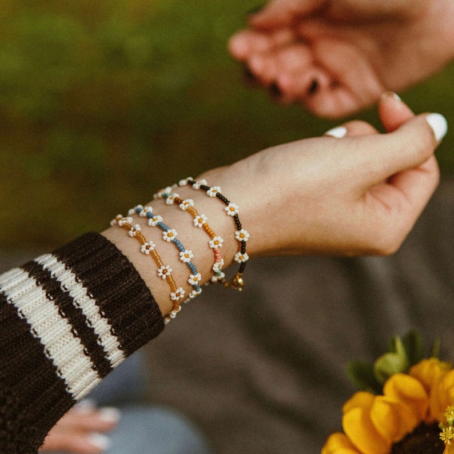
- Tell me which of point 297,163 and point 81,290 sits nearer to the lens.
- Pretty sure it's point 81,290.
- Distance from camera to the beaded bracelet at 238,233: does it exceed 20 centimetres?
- Yes
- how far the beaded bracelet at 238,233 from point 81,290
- About 9.7 centimetres.
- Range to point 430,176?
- It's 47.6 centimetres away.
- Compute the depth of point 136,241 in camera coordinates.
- 41.0 centimetres from the camera.
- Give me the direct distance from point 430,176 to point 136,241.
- About 20.0 centimetres apart.
